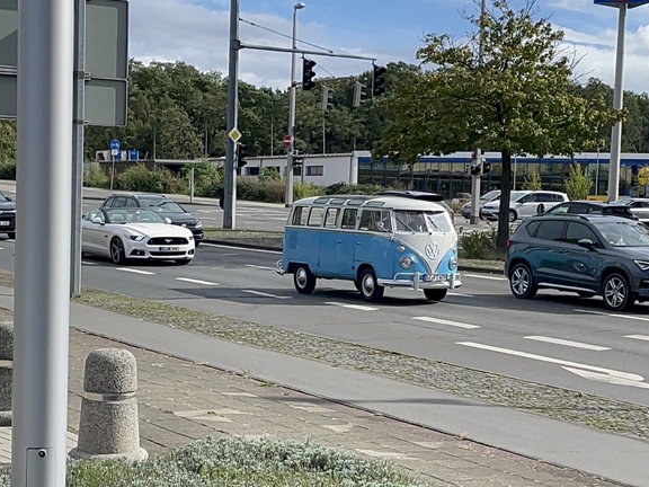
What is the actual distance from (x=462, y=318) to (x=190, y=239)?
32.6 feet

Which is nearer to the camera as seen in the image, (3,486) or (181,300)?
(3,486)

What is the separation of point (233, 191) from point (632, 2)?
47.9 feet

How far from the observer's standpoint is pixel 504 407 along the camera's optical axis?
9317 millimetres

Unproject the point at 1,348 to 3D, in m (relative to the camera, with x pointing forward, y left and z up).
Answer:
(7.27, 2.27, -0.74)

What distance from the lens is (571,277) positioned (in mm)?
18821

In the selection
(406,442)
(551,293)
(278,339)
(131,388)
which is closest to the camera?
(131,388)

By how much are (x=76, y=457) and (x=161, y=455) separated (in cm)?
63

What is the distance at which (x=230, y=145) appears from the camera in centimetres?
3537

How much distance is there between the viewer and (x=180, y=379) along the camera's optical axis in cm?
995

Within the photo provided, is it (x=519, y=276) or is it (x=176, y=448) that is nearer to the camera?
(x=176, y=448)

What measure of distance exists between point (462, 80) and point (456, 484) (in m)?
21.8

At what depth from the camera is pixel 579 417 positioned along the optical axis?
9.03 m

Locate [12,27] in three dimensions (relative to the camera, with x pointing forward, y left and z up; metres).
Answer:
(6.12, 1.85, 1.28)

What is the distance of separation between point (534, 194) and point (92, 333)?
4445cm

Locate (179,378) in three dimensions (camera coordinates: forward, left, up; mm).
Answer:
(10015, 1401, -1303)

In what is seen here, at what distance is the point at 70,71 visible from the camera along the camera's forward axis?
384 cm

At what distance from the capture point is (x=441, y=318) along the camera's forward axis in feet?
53.3

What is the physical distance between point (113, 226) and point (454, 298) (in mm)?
9281

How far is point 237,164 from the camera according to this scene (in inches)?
1416

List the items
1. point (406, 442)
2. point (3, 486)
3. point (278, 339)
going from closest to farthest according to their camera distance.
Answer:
point (3, 486) → point (406, 442) → point (278, 339)

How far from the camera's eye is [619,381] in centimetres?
1114
